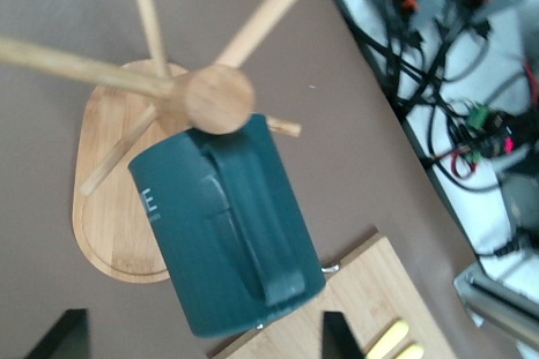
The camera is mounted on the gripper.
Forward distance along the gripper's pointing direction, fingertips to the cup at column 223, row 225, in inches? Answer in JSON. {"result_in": 1.5}
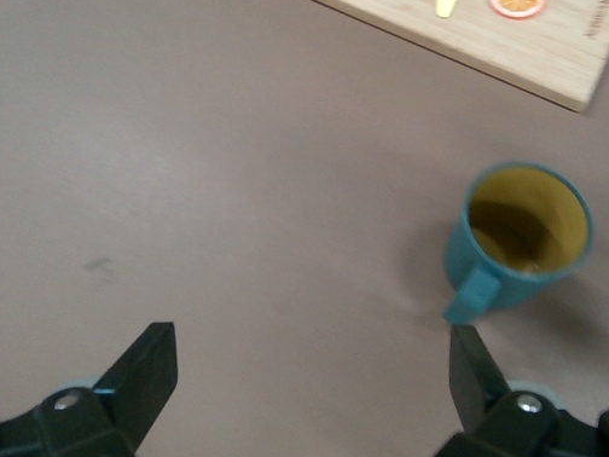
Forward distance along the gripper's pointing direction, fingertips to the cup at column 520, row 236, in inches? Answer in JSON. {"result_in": 8.7}
